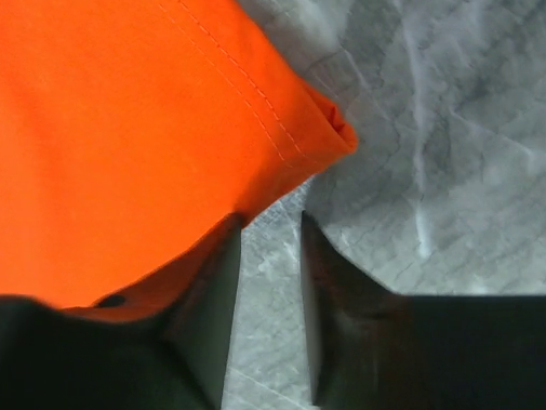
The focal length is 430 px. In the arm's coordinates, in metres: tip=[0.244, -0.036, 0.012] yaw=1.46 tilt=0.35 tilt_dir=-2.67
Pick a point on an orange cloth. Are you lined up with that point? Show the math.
Orange cloth: at (116, 110)
Spot straight below the gripper: (272, 216)
Offset right in the image ≈ -0.049 m
Offset up in the image ≈ 0.039 m
Image right, in the arm's axes = (cos(yaw), sin(yaw)) = (cos(1.46), sin(1.46)) = (0.111, 0.994)
Image up, in the arm's axes = (-sin(yaw), cos(yaw)) = (-0.994, 0.111)
Move = offset right × image right + offset up × image up = -0.049 × (0.111, 0.994) + 0.039 × (-0.994, 0.111) = (-0.044, -0.044) m
New position = tip + move = (0.244, -0.036) + (-0.044, -0.044) = (0.200, -0.080) m
Length of the move = √((-0.044)² + (-0.044)²) = 0.062 m
Lined up (within 0.02 m)? 0.062 ≥ 0.02, so no
